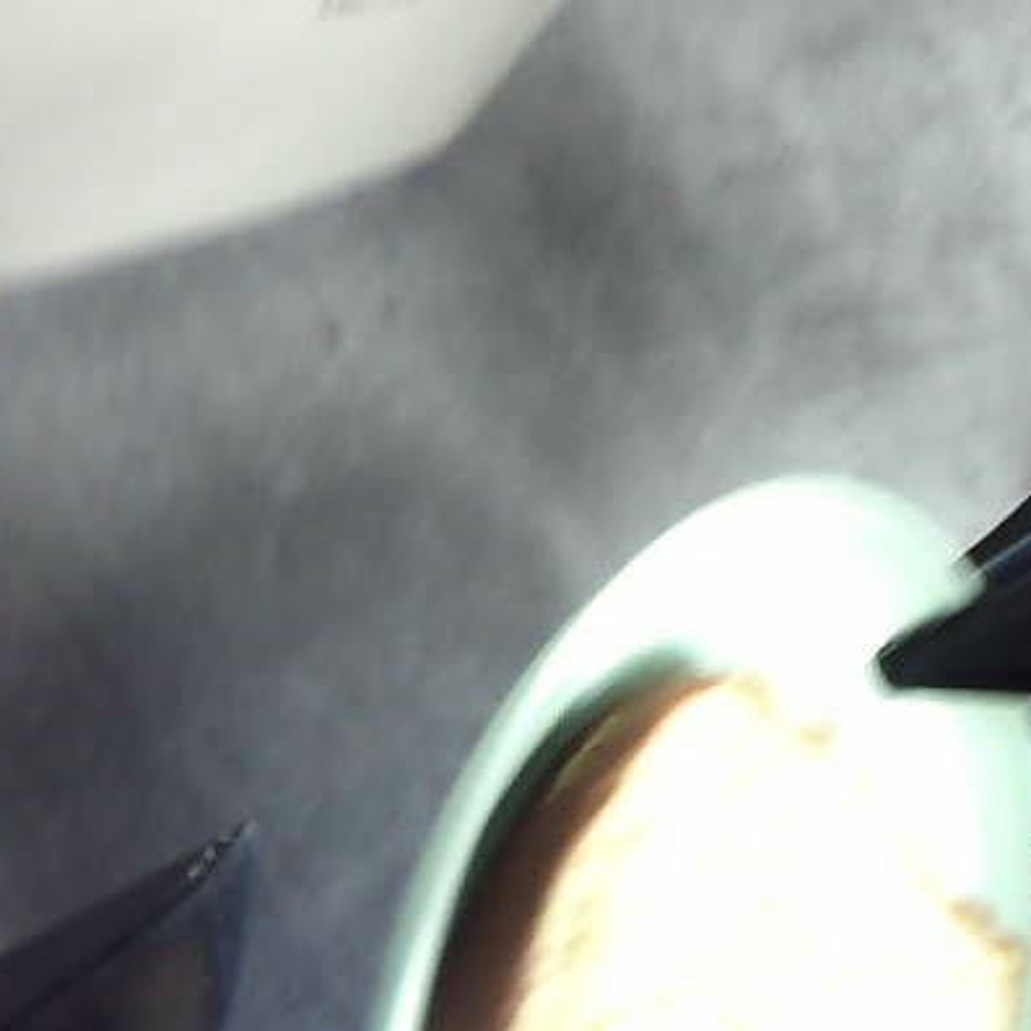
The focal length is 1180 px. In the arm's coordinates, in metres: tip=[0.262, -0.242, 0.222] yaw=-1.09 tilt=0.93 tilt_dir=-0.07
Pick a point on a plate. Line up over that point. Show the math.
Plate: pixel (455, 884)
Spot straight below the gripper: (574, 885)
Offset right in the image ≈ -0.013 m
Offset up in the image ≈ 0.000 m
Image right, in the arm's axes = (cos(yaw), sin(yaw)) = (cos(-1.09), sin(-1.09)) = (0.462, -0.887)
Image up, in the arm's axes = (-sin(yaw), cos(yaw)) = (0.887, 0.462)
Move = offset right × image right + offset up × image up = -0.013 × (0.462, -0.887) + 0.000 × (0.887, 0.462) = (-0.006, 0.012) m
Target = tip + move = (0.262, -0.242) + (-0.006, 0.012) = (0.256, -0.230) m
Distance to move = √((-0.006)² + 0.012²) = 0.013 m
Lined up already (within 0.02 m)? 0.013 < 0.02, so yes
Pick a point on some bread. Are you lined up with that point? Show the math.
Bread: pixel (741, 1016)
Spot straight below the gripper: (574, 885)
Offset right in the image ≈ 0.032 m
Offset up in the image ≈ -0.014 m
Image right, in the arm's axes = (cos(yaw), sin(yaw)) = (cos(-1.09), sin(-1.09)) = (0.462, -0.887)
Image up, in the arm's axes = (-sin(yaw), cos(yaw)) = (0.887, 0.462)
Move = offset right × image right + offset up × image up = 0.032 × (0.462, -0.887) + (-0.014) × (0.887, 0.462) = (0.002, -0.035) m
Target = tip + move = (0.262, -0.242) + (0.002, -0.035) = (0.264, -0.277) m
Distance to move = √(0.002² + (-0.035)²) = 0.035 m
Lined up (within 0.02 m)? 0.035 ≥ 0.02, so no
